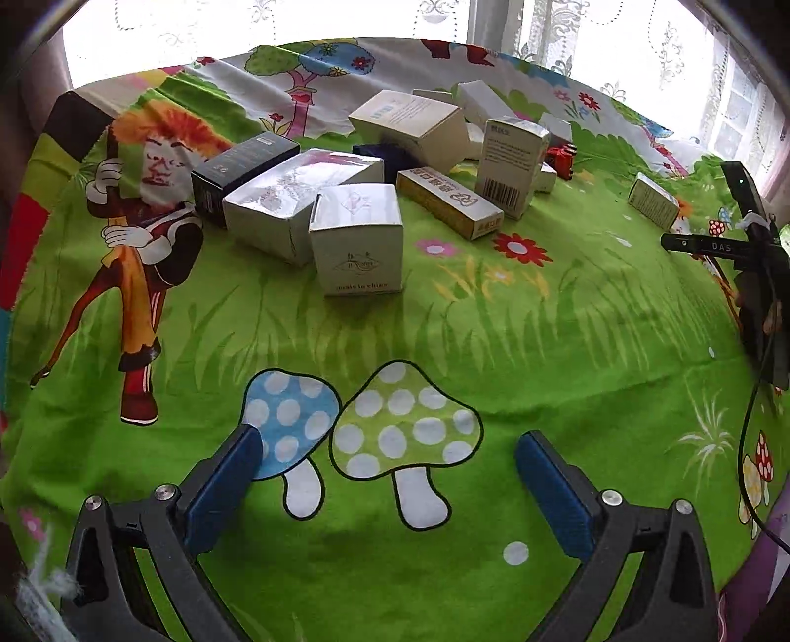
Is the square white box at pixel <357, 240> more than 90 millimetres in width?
no
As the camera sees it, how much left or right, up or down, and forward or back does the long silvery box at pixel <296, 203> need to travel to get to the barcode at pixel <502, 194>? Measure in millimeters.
right by 131 millimetres, up by 33 millimetres, forward by 47 millimetres
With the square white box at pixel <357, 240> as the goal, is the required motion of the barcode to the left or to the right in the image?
left
